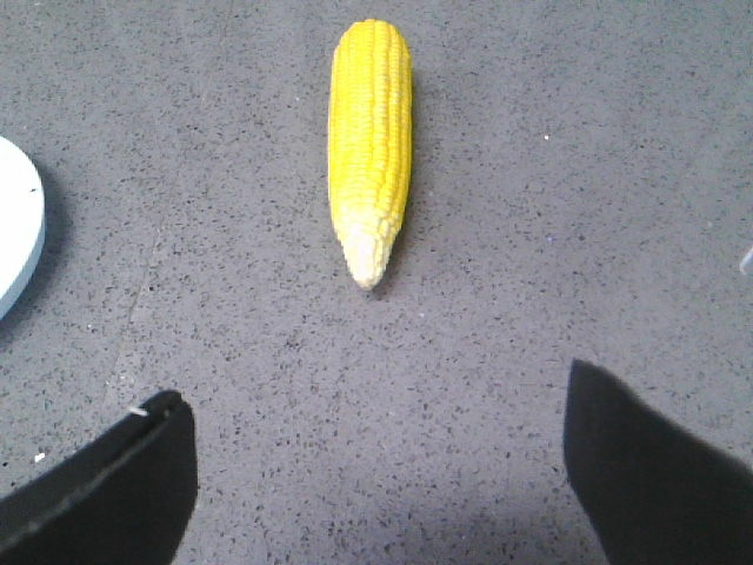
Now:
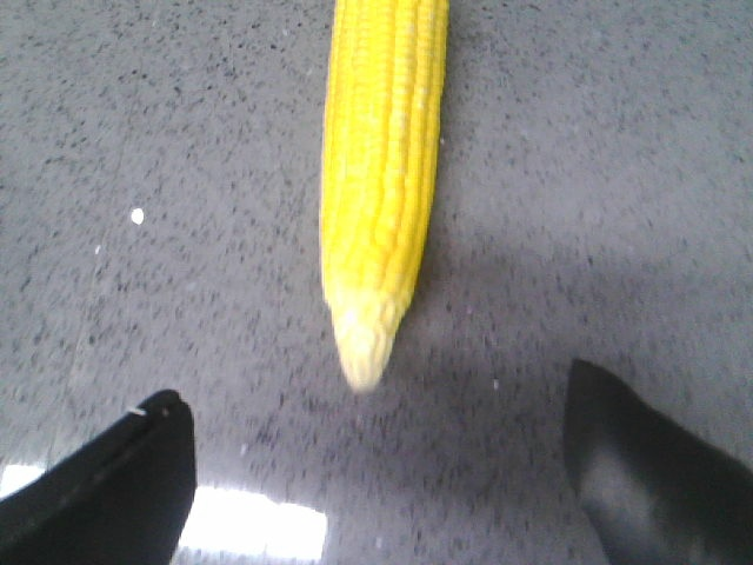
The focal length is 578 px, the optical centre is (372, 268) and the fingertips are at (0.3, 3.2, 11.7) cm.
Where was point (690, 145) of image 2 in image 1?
[601, 141]
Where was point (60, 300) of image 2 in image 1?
[128, 264]
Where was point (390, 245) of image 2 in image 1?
[380, 179]
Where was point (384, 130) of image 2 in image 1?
[370, 114]
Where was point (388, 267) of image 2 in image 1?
[381, 193]
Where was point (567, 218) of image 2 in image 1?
[517, 189]
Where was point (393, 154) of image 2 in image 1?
[378, 127]
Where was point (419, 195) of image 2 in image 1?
[400, 155]
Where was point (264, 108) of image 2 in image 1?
[283, 140]
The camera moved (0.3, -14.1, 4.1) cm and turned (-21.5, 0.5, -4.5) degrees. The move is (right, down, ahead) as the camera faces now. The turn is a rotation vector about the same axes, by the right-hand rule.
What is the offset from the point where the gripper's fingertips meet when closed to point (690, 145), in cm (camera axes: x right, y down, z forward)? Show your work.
Same point in image 1: (601, 141)
Lens distortion: small
With the camera's turn undone = (601, 141) rotated by (21.5, -0.5, 4.5) degrees = (653, -96)
Disparity in y = -96 - 145 = -241 px
Pixels from centre = -96 - 268 = -364 px
Depth = (focal length * move down - pixels from centre * move ahead) / disparity = (578 * (-14.1) - (-364) * 4.1) / (-241) = (-8149.8 - (-1492.4)) / (-241) = -6657.4 / (-241) = 27.6 cm
Right of the camera: about 15.0 cm
Down from the camera: about -5.8 cm
From the fingertips = (right, down, depth) - fingertips = (15.0, -5.8, 27.6) - (0.3, 3.2, 11.7) = (14.7, -9.0, 15.9) cm
Would closing now pinch that exact spot? no
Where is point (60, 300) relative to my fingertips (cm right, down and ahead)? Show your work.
Same point in image 1: (128, 264)
Lens distortion: small
With the camera's turn undone = (128, 264) rotated by (21.5, -0.5, 4.5) degrees = (111, 13)
Disparity in y = 13 - 300 = -287 px
Pixels from centre = 13 - 268 = -255 px
Depth = (focal length * move down - pixels from centre * move ahead) / disparity = (578 * (-14.1) - (-255) * 4.1) / (-287) = (-8149.8 - (-1045.5)) / (-287) = -7104.3 / (-287) = 24.8 cm
Right of the camera = (x - centre x) * depth / focal length = (60 - 372) * 24.8 / 578 = -13.4 cm
Down from the camera = (y - centre y) * depth / focal length = (300 - 268) * 24.8 / 578 = 1.4 cm
From the fingertips = (right, down, depth) - fingertips = (-13.4, 1.4, 24.8) - (0.3, 3.2, 11.7) = (-13.7, -1.8, 13.1) cm
Would closing now pinch that exact spot? no
